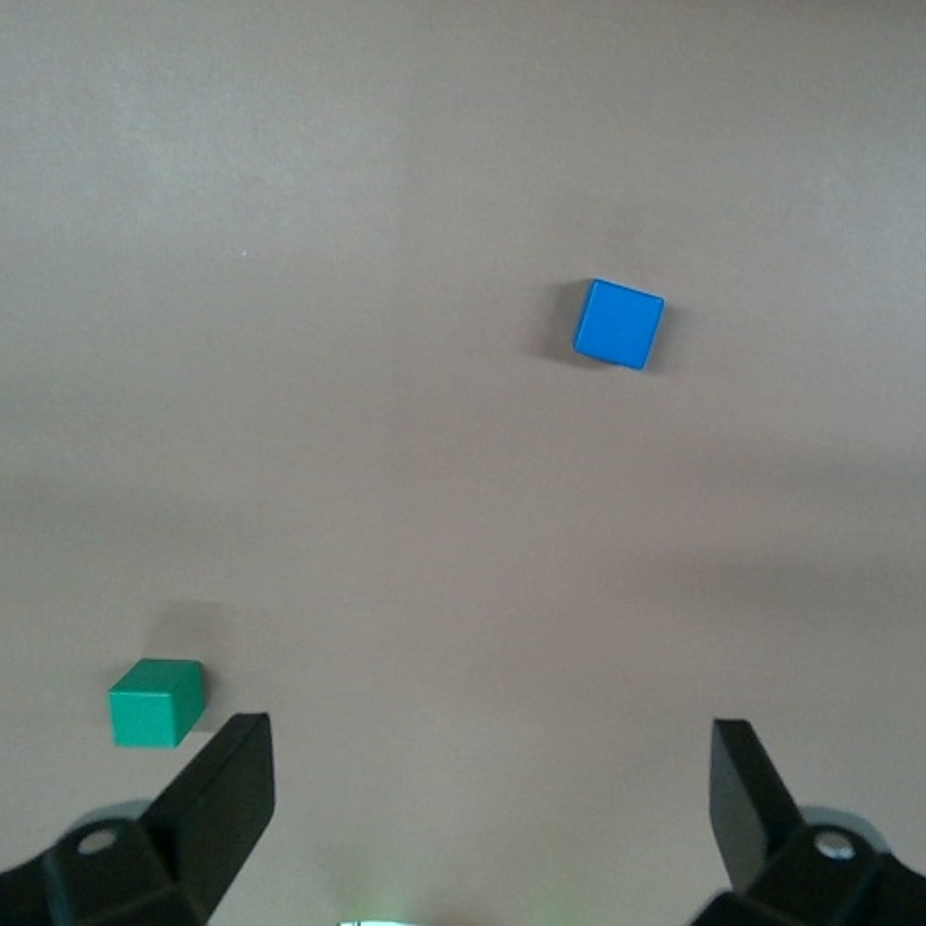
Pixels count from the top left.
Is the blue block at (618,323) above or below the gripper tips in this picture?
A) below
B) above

B)

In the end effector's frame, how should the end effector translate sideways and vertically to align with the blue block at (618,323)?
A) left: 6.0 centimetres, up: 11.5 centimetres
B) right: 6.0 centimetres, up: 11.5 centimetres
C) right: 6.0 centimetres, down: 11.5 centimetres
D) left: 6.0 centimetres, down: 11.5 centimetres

B)

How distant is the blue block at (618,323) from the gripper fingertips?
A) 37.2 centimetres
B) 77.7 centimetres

A)

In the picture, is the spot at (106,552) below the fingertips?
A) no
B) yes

A)

